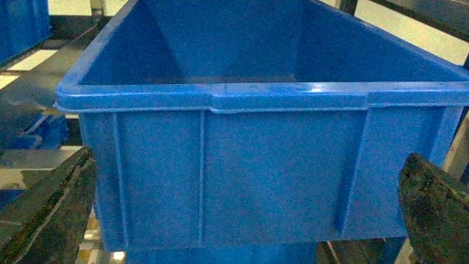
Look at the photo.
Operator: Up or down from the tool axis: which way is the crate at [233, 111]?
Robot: Down.
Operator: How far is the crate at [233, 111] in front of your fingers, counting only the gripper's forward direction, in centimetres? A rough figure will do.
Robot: About 15cm.
